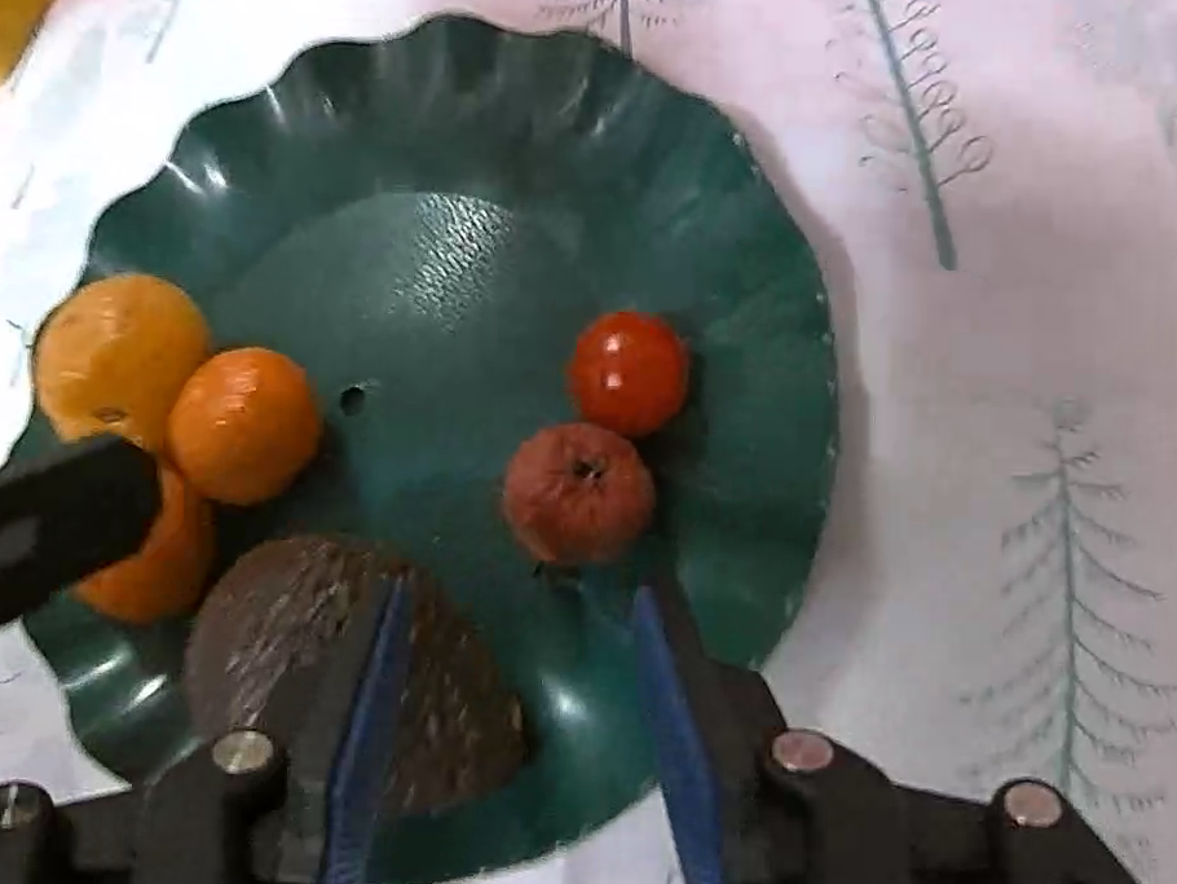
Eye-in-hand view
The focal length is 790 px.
Operator: open gripper how much for the reddish fruit at pixel (626, 377) (centimetres)? Return JSON.
Robot: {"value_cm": 2.6}
Operator: Give me the depth of the reddish fruit at pixel (626, 377). (in centimetres) Return JSON.
Robot: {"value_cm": 17.0}
Operator: Estimate the true distance between the dark green scalloped plate at pixel (418, 214) and the reddish fruit at pixel (626, 377). (in centimetres) Return JSON.
Robot: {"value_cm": 9.0}
Operator: For this image, determine the depth of the dark green scalloped plate. (in centimetres) Return JSON.
Robot: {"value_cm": 22.5}
